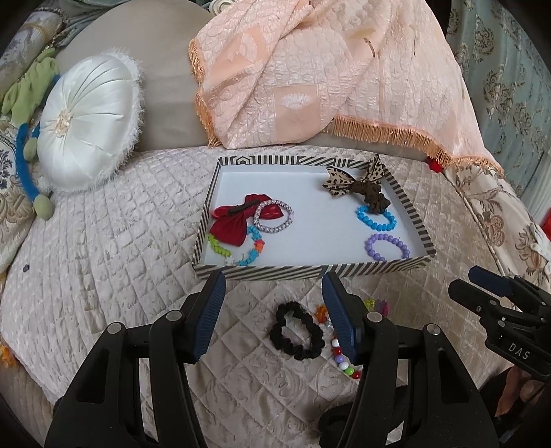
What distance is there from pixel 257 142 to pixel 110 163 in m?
0.35

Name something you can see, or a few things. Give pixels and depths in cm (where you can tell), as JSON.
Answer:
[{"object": "black scrunchie", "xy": [297, 331], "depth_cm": 21.0}, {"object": "striped tray", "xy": [309, 271], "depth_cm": 23.6}, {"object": "blue bead bracelet", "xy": [375, 219]}, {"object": "leopard bow scrunchie", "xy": [357, 183], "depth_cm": 34.4}, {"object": "purple bead bracelet", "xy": [387, 246]}, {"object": "red bow", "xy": [237, 221], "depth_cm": 29.0}]

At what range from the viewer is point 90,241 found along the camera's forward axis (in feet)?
0.90

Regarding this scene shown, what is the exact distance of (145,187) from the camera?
0.38m

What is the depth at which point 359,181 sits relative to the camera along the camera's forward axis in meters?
0.34

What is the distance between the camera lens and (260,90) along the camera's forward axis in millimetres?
406

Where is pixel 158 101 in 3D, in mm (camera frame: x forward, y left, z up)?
(421, 295, 322)

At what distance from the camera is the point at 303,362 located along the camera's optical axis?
0.610 ft

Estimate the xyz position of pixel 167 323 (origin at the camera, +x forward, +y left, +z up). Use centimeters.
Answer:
(6.9, 4.1, -3.8)

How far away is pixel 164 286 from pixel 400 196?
404 millimetres

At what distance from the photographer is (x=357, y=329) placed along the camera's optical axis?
70 millimetres

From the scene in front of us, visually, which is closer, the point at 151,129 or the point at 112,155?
the point at 112,155

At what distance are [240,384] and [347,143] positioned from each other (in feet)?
1.74

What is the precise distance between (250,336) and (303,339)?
57 mm

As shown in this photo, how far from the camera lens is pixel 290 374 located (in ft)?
0.58

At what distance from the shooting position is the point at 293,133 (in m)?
0.45

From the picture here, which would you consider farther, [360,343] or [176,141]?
[176,141]

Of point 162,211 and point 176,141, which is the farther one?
point 176,141
